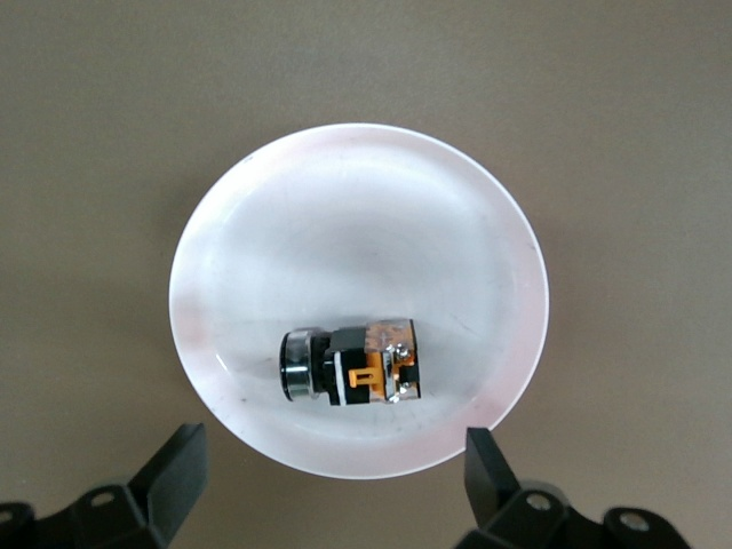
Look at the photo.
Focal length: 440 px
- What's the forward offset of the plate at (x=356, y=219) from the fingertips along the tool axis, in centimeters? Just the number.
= 6.6
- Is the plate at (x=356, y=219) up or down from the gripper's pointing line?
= up
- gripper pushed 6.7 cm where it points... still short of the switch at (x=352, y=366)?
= no
